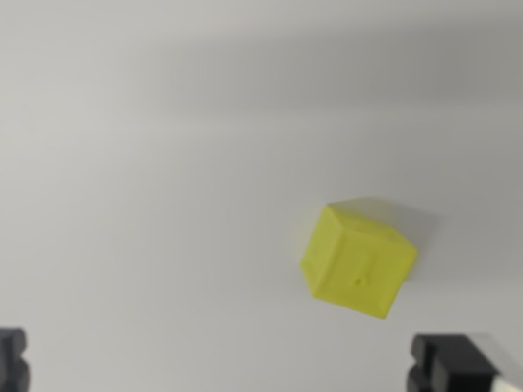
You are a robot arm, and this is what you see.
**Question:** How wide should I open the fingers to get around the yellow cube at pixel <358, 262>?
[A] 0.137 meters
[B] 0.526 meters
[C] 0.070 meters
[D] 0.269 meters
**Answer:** C

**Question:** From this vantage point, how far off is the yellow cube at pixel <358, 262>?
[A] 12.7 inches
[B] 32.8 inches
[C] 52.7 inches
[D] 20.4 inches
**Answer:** A

